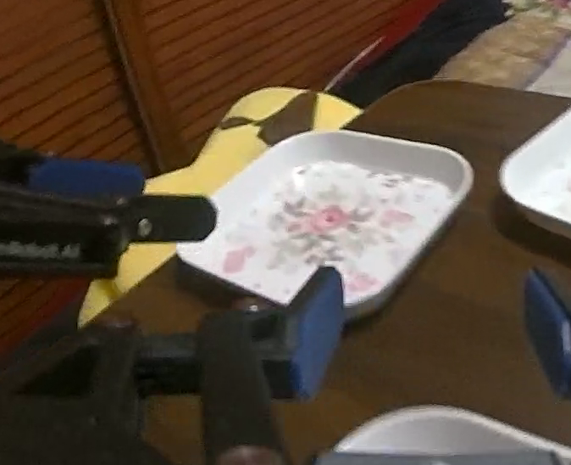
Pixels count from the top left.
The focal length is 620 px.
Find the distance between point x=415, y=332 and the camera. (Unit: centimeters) 29.1 centimeters
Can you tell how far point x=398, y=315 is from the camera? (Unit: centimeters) 30.4 centimeters
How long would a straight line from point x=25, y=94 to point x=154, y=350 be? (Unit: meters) 0.751 meters
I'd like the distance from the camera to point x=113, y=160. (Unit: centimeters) 87.1 centimeters
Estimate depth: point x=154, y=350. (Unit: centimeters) 9.5 centimeters
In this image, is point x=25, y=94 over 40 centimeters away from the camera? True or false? True
